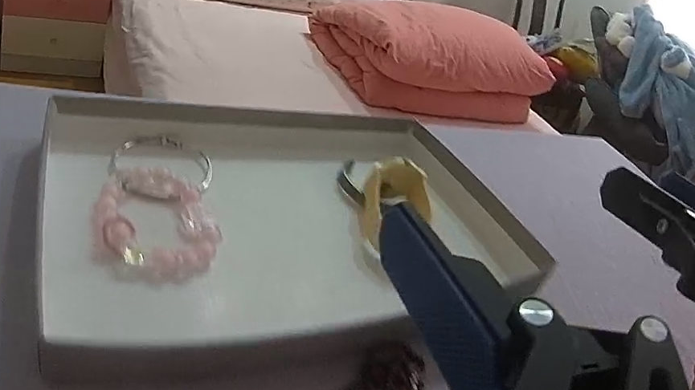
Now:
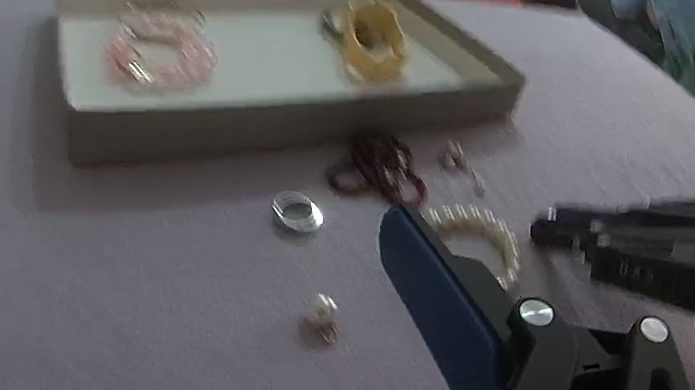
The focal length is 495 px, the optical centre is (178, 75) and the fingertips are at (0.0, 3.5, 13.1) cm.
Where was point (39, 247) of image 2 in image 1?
out of view
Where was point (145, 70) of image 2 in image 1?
[136, 250]
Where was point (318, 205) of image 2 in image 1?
out of view
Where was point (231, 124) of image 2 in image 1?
[233, 358]
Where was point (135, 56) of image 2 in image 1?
[126, 230]
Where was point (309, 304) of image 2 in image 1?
out of view
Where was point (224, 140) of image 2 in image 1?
[221, 369]
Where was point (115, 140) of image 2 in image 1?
[95, 370]
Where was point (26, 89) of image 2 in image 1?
out of view
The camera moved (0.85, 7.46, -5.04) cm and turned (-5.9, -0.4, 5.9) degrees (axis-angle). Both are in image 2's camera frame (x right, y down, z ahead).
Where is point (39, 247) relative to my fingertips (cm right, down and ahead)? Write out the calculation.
Same point in image 1: out of view, so can't triangulate
Depth by eye ≈ 19.9 cm
Right of the camera ≈ -6.0 cm
Down from the camera ≈ 7.5 cm
From the fingertips = (right, down, depth) - fingertips = (-6.0, 7.5, 19.9) - (0.0, 3.5, 13.1) = (-6.0, 4.0, 6.8) cm
Between the fingers? no
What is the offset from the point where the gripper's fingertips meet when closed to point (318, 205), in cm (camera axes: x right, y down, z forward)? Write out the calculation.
Same point in image 1: out of view, so can't triangulate
Depth by eye ≈ 23.7 cm
Right of the camera ≈ 7.1 cm
Down from the camera ≈ 6.6 cm
From the fingertips = (right, down, depth) - fingertips = (7.1, 6.6, 23.7) - (0.0, 3.5, 13.1) = (7.1, 3.1, 10.6) cm
Between the fingers? no
